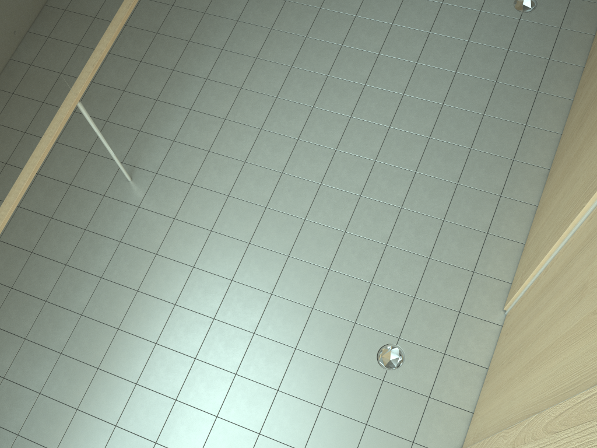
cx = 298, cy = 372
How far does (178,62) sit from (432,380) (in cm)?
345

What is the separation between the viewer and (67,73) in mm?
4342

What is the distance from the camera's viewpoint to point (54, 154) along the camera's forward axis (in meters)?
4.12

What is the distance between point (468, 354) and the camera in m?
3.35

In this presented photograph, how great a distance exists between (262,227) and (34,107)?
2.40 m

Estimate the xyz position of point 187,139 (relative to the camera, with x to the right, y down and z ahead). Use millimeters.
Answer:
(-905, -1894, 4034)

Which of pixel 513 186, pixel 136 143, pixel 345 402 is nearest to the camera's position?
pixel 345 402

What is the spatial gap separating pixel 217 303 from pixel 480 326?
1.86 metres

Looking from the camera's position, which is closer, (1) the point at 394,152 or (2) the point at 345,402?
(2) the point at 345,402

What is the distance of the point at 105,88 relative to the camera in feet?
14.0

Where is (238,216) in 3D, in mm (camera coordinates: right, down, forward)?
(-459, -1198, 3801)

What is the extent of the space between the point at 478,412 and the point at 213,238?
2.28 metres

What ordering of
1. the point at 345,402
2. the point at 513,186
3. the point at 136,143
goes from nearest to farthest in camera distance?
1. the point at 345,402
2. the point at 513,186
3. the point at 136,143

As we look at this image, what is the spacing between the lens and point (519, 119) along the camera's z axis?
3782mm

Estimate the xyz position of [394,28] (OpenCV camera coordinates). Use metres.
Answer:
(0.80, -2.85, 4.12)

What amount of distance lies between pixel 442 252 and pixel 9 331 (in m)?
3.27

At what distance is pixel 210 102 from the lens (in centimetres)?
411

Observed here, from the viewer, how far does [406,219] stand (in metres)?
3.66

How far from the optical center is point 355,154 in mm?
3842

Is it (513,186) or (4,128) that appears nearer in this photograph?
(513,186)

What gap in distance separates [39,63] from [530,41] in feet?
13.7

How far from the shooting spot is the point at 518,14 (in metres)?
4.03

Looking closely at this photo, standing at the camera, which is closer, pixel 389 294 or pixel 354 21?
pixel 389 294
